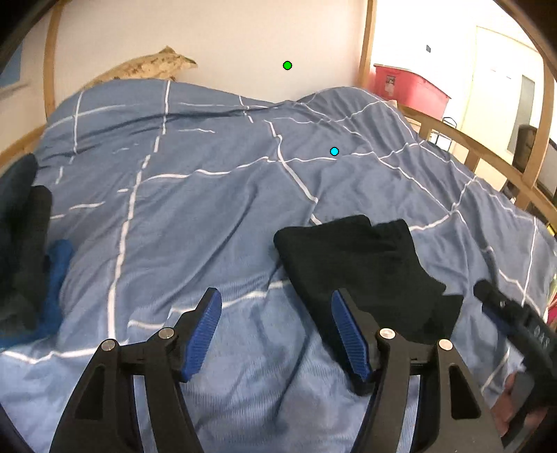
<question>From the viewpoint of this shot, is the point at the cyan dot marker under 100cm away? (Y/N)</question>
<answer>Y.</answer>
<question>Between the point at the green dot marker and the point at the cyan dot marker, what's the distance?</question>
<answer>Looks like 79.0cm.</answer>
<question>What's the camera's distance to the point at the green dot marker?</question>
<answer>About 89.1cm.</answer>
